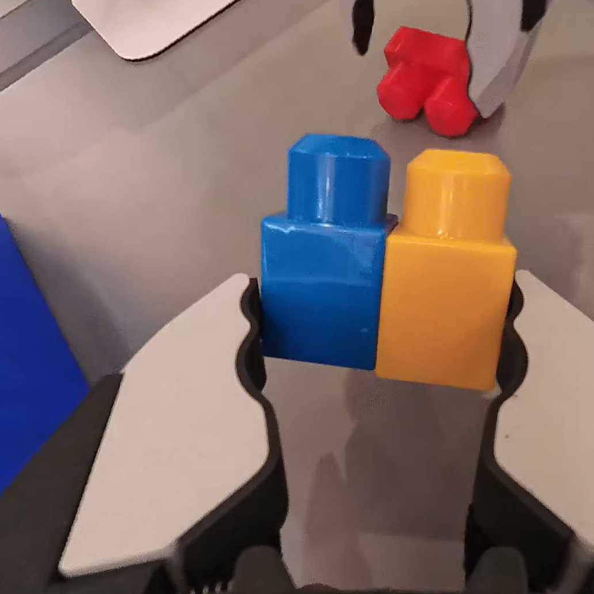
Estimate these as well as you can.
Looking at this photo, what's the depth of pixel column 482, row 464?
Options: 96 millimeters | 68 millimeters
68 millimeters
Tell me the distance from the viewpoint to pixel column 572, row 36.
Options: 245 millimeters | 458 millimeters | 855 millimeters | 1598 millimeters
245 millimeters
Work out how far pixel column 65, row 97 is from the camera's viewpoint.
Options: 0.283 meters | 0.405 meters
0.405 meters
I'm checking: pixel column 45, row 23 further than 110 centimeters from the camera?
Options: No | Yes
No
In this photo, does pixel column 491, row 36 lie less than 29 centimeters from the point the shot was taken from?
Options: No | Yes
Yes
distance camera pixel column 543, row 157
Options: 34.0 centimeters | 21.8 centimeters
21.8 centimeters
